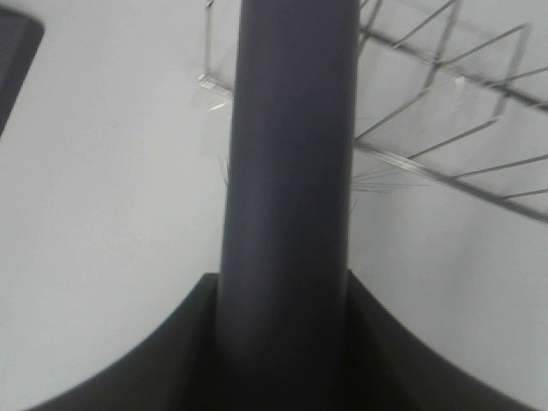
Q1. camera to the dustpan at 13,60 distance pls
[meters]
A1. 0.278

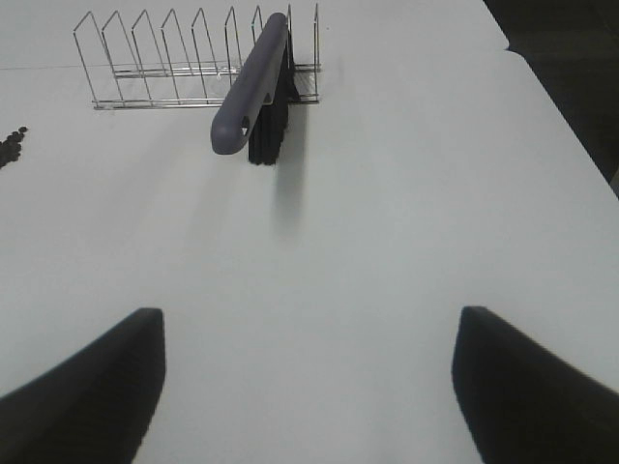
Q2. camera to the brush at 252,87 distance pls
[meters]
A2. 0.450

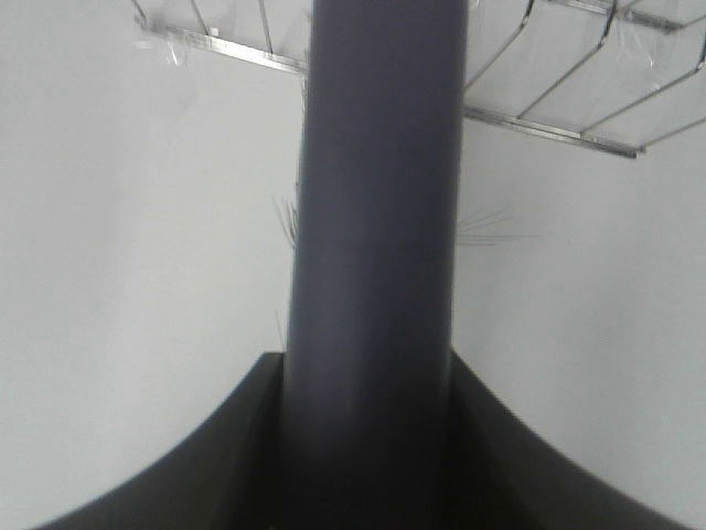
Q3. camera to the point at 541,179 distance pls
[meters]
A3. 0.333

